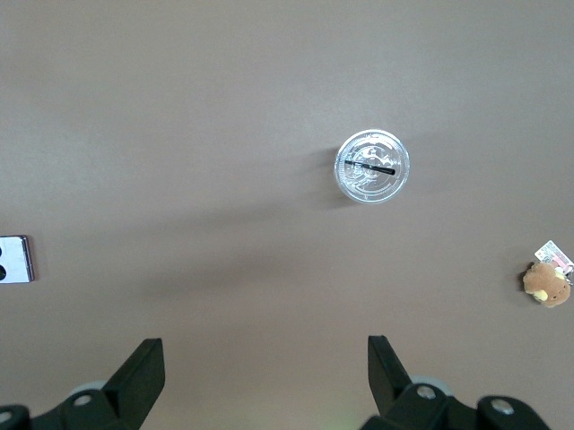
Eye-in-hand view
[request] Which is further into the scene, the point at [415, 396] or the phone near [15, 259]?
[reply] The phone near [15, 259] is the more distant one.
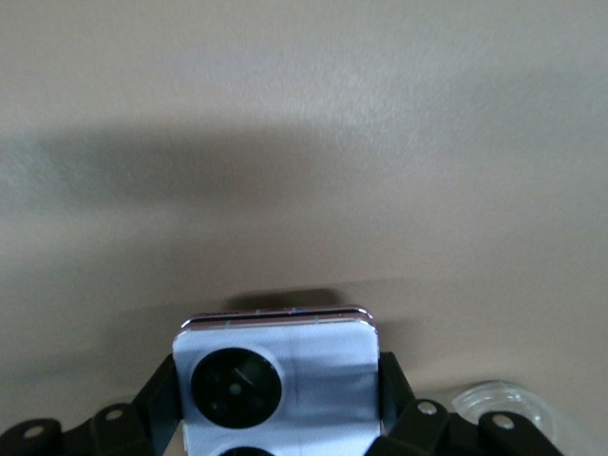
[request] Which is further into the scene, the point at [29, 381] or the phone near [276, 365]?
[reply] The point at [29, 381] is the more distant one.
